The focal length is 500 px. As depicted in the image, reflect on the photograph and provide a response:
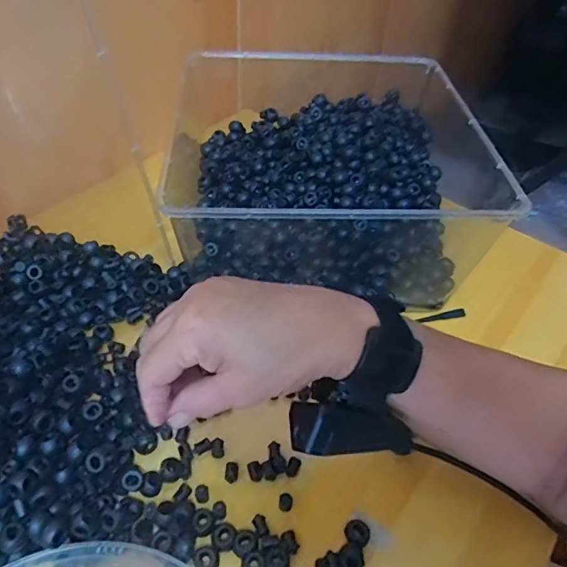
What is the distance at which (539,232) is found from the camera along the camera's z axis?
150.9 cm

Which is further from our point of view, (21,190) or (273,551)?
(21,190)

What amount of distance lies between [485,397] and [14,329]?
0.370m

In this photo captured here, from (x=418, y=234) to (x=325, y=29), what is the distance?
29.27 inches

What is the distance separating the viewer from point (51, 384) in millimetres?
385

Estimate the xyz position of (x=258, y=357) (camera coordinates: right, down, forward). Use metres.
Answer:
(-0.013, 0.039, 0.264)

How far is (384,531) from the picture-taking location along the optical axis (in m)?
0.359

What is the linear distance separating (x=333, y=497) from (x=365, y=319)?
16.4 centimetres

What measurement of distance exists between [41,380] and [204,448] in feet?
0.450

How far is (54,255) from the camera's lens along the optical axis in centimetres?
47.6

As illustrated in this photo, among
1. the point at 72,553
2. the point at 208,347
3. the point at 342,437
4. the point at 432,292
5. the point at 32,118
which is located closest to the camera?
the point at 208,347

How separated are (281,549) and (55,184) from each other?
0.511 metres

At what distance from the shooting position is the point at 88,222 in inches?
26.13

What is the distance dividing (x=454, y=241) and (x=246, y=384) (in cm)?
38.5

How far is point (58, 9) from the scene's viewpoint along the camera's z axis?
544 mm

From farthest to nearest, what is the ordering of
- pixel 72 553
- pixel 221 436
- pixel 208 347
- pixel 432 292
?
pixel 432 292
pixel 221 436
pixel 72 553
pixel 208 347

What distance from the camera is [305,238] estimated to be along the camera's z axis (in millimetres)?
520

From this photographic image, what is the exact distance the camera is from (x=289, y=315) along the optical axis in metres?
0.270

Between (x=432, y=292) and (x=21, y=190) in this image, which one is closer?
(x=432, y=292)

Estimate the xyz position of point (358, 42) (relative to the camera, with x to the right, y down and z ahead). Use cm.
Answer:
(16.3, -52.4, 108.5)

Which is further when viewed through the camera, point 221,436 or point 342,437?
point 221,436

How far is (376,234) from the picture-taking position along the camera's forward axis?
523 mm

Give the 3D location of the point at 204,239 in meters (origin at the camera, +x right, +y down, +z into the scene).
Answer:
(-0.083, -0.046, 0.521)
